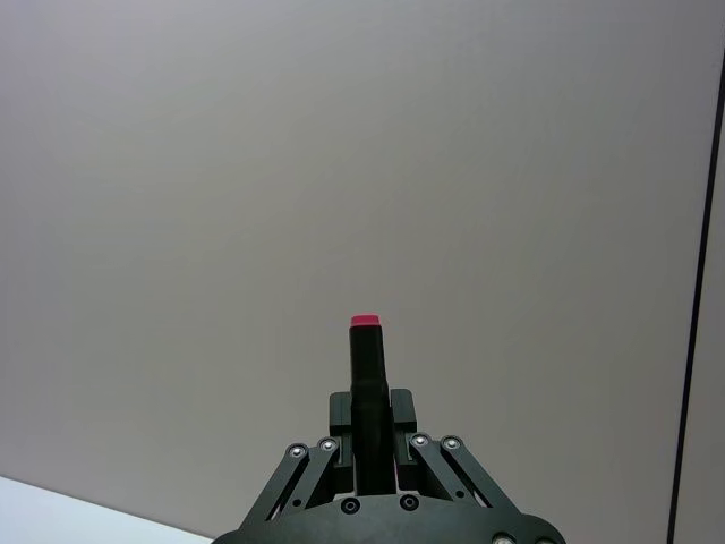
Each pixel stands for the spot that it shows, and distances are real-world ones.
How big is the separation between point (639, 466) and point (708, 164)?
26.0cm

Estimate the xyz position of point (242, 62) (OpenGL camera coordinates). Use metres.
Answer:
(-0.117, 0.201, -0.425)

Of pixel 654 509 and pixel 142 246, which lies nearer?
pixel 654 509

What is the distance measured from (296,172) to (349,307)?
0.475 ft

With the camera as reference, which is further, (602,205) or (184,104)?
(184,104)

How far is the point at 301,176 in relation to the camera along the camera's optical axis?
0.44 metres

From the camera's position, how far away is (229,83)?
431mm

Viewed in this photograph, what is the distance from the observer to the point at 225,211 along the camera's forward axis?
45.9 centimetres

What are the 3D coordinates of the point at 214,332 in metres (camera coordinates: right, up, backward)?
(-0.168, -0.068, -0.497)

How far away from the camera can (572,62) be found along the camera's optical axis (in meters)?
0.37

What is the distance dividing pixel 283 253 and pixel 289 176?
0.258ft

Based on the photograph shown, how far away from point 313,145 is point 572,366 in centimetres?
31.5

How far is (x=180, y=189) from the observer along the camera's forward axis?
460 millimetres

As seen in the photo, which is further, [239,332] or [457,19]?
[239,332]

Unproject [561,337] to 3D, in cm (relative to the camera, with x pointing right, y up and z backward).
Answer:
(17.6, -5.8, -39.7)

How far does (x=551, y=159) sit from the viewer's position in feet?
1.27

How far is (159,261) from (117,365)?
5.69 inches

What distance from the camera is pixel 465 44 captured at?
38.1 cm

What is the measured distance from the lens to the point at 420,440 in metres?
0.14

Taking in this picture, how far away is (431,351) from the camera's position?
1.422 feet

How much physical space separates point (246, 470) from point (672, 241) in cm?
48.4
